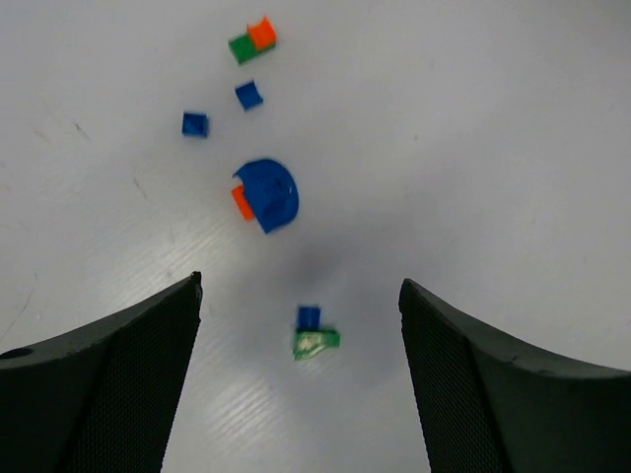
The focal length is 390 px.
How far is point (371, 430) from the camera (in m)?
0.29
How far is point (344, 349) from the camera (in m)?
0.29
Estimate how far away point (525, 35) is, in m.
0.31
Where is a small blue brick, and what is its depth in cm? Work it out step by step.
Pixel: (195, 123)
Edges: (182, 123), (208, 126)
Apparent span = √((208 - 182)² + (126 - 123)²) = 26 px
Physical span ≈ 1.8 cm
Distance from the camera = focal length · physical span / apparent span = 390 · 1.8 / 26 = 27.0 cm
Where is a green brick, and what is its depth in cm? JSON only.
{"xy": [242, 46], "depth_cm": 27.7}
